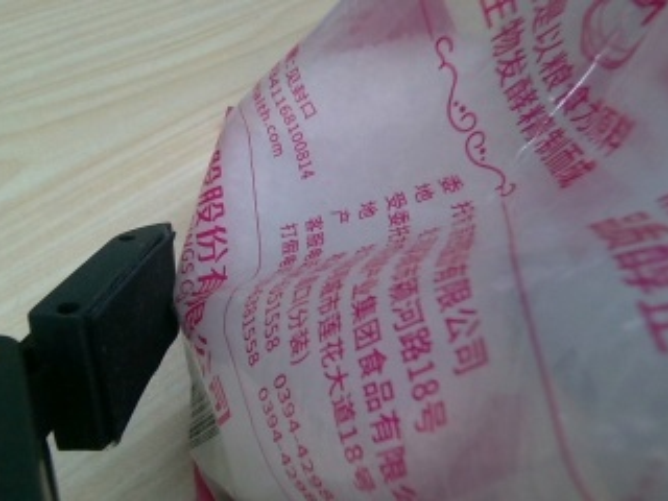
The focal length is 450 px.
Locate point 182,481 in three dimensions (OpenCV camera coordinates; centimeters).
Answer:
(-3.7, 5.7, 10.9)

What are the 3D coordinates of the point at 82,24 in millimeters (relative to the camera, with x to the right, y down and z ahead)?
(-113, -102, 198)

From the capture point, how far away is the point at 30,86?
6.77 inches

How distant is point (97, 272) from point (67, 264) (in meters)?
0.068

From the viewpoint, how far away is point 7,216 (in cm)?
14.0

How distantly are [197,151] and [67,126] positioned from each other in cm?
4.9

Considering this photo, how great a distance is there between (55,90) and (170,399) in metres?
0.133

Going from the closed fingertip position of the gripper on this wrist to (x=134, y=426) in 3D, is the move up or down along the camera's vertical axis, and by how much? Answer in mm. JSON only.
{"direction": "down", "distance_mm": 43}

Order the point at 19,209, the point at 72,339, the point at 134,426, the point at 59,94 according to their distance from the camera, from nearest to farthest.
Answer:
the point at 72,339 < the point at 134,426 < the point at 19,209 < the point at 59,94

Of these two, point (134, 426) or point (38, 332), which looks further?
point (134, 426)

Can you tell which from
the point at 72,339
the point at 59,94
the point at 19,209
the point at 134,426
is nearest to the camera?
the point at 72,339

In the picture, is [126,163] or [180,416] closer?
[180,416]

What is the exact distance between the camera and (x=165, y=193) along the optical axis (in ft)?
0.508

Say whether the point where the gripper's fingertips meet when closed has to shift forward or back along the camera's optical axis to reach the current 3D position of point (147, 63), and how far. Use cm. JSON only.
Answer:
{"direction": "forward", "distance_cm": 7.8}

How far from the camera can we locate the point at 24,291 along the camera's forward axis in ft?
0.419

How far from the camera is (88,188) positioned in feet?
0.494

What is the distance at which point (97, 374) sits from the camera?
6.9cm

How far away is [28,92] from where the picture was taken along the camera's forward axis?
17.0 centimetres

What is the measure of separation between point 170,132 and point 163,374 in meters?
0.094

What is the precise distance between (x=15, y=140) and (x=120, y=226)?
5.5cm

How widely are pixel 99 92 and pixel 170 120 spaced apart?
1.27 inches

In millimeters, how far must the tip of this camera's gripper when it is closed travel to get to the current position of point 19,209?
112

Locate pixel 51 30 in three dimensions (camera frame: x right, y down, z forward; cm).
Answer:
(-12.4, -9.7, 19.2)

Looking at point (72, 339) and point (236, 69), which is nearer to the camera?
point (72, 339)

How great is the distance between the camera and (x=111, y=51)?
190 mm

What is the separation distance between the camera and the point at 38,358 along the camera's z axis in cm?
6.9

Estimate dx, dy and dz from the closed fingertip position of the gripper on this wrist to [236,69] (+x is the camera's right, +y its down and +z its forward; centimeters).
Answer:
(-4.8, -8.1, 8.4)
